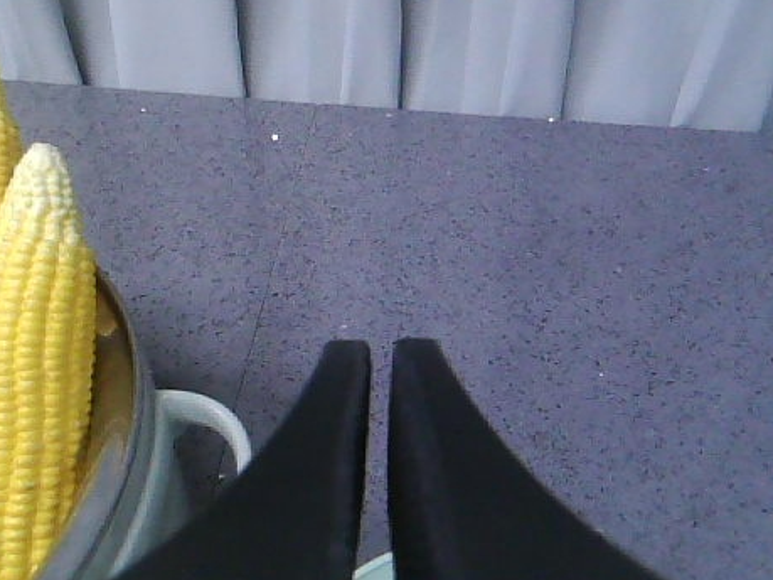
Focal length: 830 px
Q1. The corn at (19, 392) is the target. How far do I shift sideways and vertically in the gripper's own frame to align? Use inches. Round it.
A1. Move 4 inches to the left and 3 inches down.

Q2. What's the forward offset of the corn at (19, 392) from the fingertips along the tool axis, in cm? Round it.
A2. 12 centimetres.

